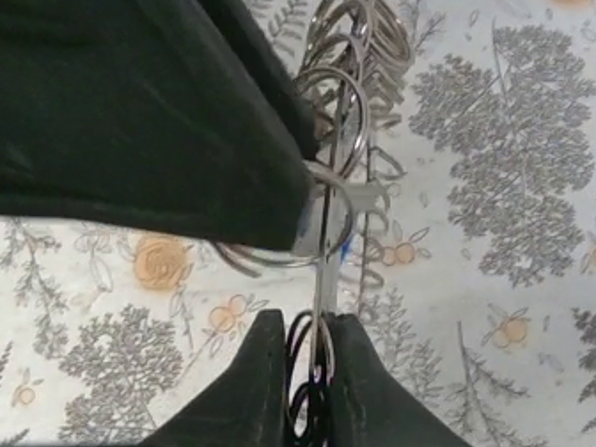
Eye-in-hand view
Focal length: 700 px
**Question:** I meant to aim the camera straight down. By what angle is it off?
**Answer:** 18°

